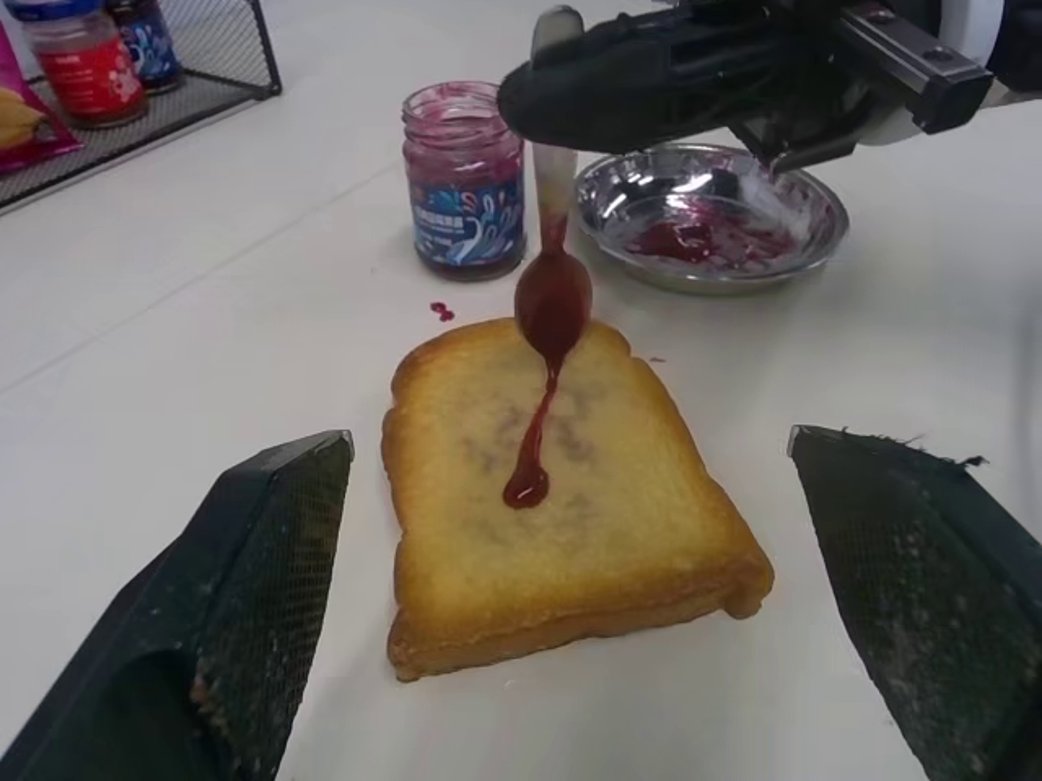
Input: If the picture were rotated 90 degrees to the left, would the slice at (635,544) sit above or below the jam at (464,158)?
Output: above
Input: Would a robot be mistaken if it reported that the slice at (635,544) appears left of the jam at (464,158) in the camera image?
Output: yes
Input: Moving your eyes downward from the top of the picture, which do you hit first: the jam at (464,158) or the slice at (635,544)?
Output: the jam
